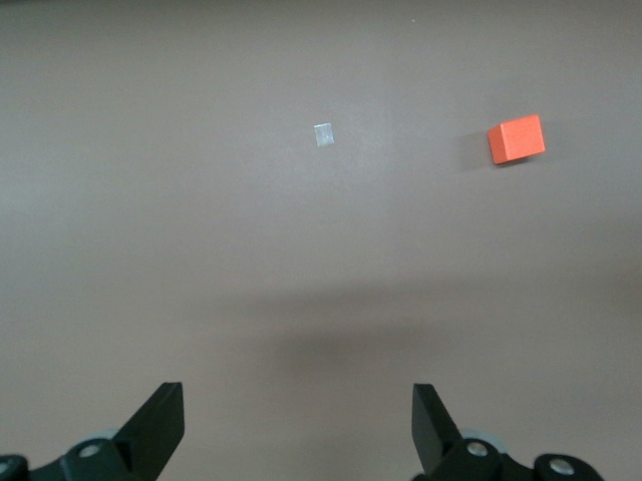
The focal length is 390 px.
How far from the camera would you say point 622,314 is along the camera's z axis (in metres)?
0.553

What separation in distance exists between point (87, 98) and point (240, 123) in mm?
232

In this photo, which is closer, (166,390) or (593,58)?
(166,390)

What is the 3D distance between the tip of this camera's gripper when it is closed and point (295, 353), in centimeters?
43.4

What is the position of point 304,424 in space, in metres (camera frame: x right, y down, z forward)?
(-0.030, 0.276, 0.595)

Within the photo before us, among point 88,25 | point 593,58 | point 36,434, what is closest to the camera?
point 593,58

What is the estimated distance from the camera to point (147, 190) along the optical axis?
57.6 cm

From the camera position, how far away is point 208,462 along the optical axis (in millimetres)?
610

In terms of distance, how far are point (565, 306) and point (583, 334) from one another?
50mm

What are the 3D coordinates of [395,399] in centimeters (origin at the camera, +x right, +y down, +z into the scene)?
(10.8, 23.3, 58.3)

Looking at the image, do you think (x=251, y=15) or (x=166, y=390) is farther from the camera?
(x=251, y=15)

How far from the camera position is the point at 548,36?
1.723 feet

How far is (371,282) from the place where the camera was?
0.569m

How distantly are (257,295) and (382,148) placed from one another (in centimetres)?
28.1

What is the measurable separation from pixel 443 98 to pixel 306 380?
0.456 meters

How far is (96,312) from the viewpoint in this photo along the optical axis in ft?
1.961

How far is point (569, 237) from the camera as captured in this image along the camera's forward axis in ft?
1.797

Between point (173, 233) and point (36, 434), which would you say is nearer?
point (173, 233)

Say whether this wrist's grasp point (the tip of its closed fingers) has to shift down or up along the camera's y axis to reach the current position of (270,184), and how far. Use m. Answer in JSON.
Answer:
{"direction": "up", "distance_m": 0.149}

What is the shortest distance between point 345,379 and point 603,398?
0.378 m

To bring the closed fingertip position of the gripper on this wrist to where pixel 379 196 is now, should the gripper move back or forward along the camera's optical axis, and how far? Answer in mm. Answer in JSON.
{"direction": "forward", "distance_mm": 393}

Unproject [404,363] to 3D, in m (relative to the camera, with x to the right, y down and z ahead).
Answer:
(0.120, 0.176, 0.577)

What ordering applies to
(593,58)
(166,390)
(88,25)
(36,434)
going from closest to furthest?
(166,390) < (593,58) < (88,25) < (36,434)

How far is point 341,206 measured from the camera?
1.844 ft

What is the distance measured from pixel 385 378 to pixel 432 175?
0.306 m

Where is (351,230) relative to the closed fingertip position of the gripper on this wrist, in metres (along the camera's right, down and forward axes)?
(0.050, -0.082, 0.400)

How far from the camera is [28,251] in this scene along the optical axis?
0.595 m
